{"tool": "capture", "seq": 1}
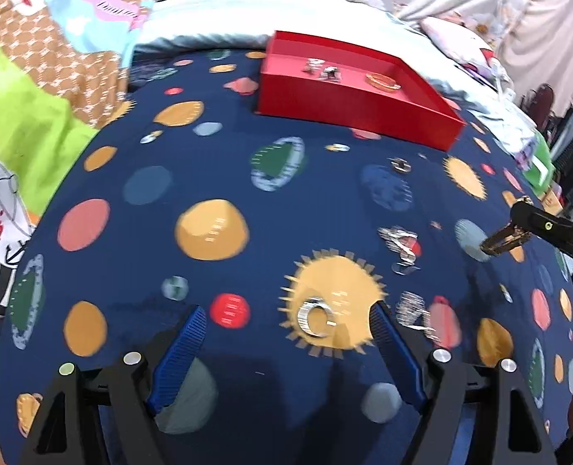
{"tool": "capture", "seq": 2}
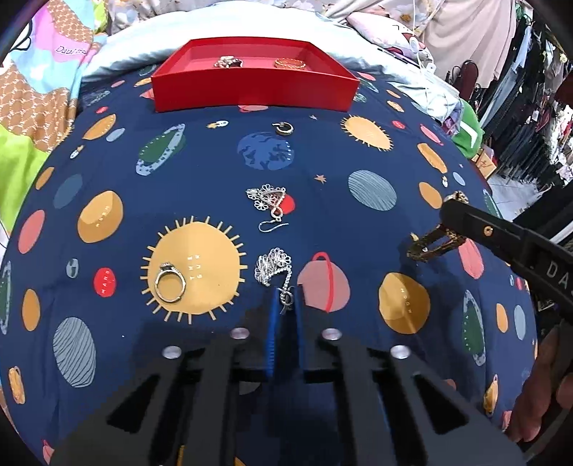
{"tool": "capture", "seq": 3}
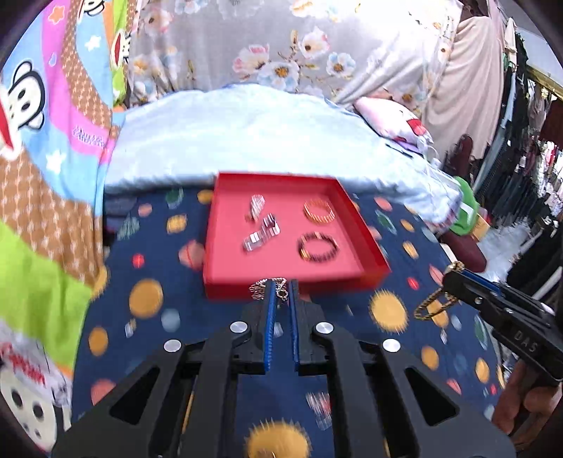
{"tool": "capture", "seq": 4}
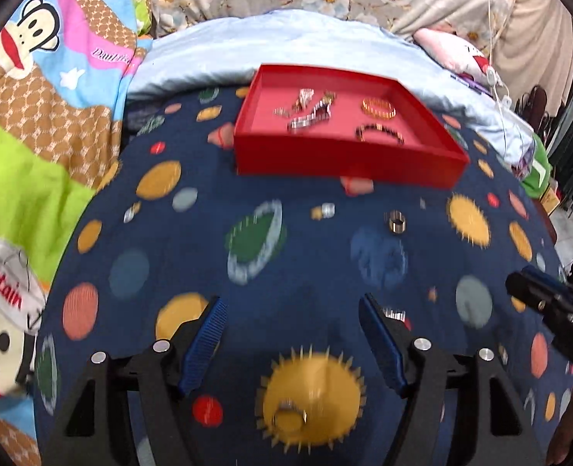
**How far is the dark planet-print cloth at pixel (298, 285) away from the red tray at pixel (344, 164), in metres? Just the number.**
0.12

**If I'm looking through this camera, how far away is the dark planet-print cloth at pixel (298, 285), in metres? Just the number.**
0.16

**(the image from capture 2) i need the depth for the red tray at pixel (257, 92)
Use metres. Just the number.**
0.21

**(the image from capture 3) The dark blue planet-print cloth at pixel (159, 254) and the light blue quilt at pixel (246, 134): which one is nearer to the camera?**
dark blue planet-print cloth

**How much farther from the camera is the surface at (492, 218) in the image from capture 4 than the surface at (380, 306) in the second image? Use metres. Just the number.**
0.08

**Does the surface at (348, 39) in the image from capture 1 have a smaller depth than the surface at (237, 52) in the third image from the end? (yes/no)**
No.

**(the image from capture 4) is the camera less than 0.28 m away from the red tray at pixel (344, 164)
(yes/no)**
Yes.

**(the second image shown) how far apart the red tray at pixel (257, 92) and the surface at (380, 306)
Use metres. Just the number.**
0.24

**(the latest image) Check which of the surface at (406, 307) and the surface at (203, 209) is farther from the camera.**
surface at (203, 209)

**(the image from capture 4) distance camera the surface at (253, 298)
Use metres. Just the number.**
0.16

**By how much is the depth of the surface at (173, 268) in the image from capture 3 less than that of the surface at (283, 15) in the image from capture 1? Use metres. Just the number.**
0.20

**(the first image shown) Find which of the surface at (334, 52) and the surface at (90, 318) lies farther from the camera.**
surface at (334, 52)

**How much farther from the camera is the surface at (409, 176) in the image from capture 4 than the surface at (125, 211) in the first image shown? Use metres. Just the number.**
0.05

